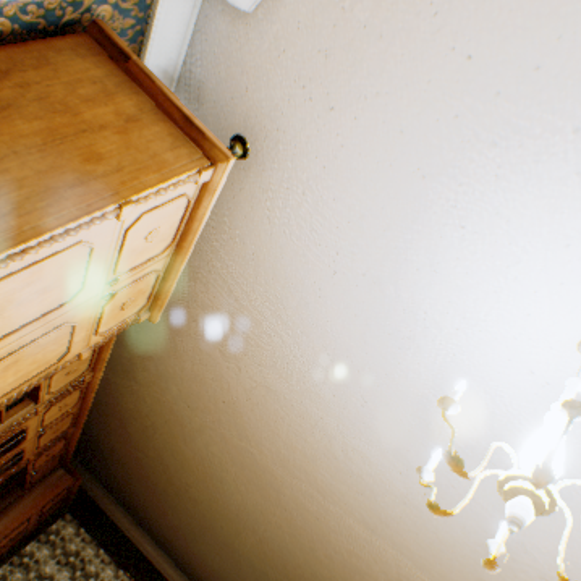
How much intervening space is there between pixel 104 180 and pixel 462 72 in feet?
5.13

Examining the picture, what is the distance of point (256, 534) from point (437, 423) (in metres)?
3.34

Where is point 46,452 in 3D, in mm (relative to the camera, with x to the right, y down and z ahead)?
(-2601, 1745, 5309)

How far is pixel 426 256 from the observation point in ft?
9.25

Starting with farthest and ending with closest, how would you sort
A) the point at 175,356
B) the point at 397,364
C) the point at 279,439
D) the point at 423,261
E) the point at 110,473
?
1. the point at 110,473
2. the point at 175,356
3. the point at 279,439
4. the point at 397,364
5. the point at 423,261

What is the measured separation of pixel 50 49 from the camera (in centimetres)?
241

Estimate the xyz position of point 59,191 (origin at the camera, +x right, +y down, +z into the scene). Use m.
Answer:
(-0.87, -0.35, 2.00)

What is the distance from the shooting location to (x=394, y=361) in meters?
3.28

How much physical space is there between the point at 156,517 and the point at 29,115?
22.0 feet

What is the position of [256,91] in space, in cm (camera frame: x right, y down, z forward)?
(-19, -107, 301)

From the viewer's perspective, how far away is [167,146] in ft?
7.88

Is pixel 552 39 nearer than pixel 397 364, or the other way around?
pixel 552 39

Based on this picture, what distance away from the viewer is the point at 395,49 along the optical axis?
8.11 feet

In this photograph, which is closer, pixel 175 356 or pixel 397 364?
pixel 397 364

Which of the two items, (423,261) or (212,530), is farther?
(212,530)

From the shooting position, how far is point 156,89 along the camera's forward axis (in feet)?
8.22

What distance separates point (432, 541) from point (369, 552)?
2.71 feet

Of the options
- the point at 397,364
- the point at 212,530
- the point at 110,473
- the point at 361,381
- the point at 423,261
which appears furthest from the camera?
the point at 110,473

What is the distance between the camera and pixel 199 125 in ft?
8.16

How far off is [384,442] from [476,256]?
165 centimetres

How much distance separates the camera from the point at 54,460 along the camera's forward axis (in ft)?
19.2

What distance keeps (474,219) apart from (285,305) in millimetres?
1477

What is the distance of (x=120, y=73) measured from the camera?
2.53 metres
